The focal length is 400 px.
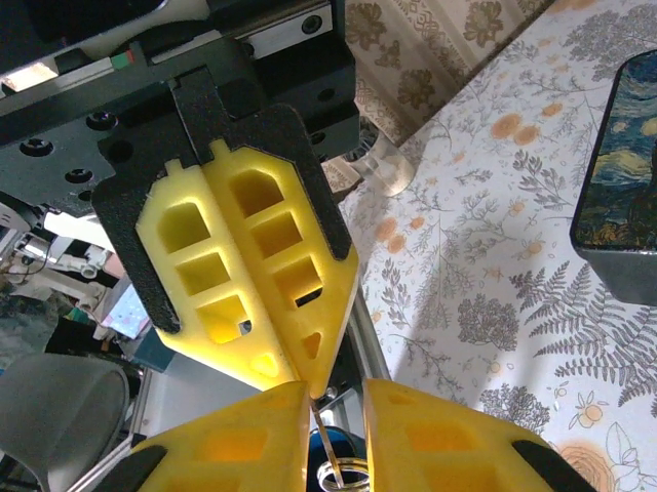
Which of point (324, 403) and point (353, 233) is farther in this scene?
point (353, 233)

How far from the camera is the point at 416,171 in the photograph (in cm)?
59.0

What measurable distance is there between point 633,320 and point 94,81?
1.175 feet

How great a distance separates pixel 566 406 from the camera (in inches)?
11.69

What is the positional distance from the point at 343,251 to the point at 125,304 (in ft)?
2.823

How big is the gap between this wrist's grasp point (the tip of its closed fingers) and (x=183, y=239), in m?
0.052

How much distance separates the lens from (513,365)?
34.1 centimetres

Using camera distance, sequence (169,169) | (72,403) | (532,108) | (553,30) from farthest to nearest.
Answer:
(72,403), (553,30), (532,108), (169,169)

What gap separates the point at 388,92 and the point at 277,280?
0.655 meters

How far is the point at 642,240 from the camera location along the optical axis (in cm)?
23.8

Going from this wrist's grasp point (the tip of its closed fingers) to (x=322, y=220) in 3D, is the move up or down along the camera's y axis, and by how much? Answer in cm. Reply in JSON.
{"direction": "up", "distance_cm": 4.1}

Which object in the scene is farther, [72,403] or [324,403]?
[72,403]

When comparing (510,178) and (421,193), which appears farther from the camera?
(421,193)

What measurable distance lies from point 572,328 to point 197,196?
1.094ft

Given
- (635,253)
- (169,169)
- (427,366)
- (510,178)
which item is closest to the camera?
(169,169)

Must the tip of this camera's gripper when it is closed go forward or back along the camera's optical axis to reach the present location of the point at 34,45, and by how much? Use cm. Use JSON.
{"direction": "back", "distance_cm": 1.8}

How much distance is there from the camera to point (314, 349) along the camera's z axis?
98mm

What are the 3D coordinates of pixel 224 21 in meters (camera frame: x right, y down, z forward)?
(-0.026, -0.054, 0.096)

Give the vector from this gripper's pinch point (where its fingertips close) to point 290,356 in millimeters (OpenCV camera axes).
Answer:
(-11, -9, 3)

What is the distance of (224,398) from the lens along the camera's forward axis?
2.057 ft

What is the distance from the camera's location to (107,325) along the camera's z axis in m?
0.827

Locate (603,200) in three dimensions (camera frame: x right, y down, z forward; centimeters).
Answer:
(18.4, -3.1, 26.8)

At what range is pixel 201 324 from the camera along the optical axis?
92mm

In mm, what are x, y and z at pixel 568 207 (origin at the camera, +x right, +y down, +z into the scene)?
(227, -37, 382)

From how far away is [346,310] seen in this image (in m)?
0.097

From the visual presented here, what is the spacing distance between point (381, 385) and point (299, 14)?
91 mm

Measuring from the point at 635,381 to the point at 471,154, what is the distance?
1.076 feet
